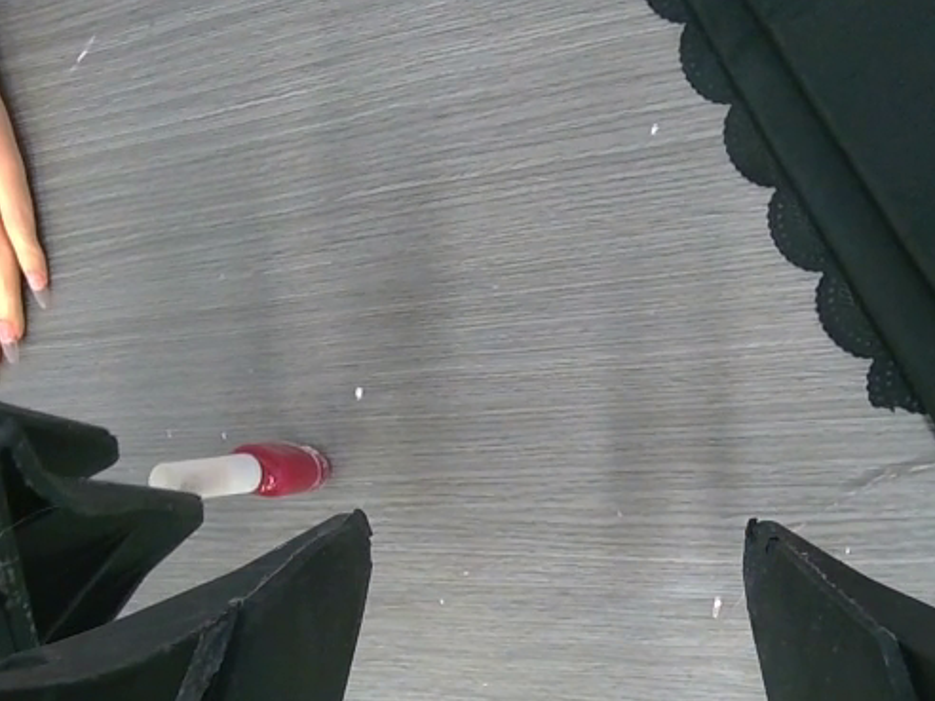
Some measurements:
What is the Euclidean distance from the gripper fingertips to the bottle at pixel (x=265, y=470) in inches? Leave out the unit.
8
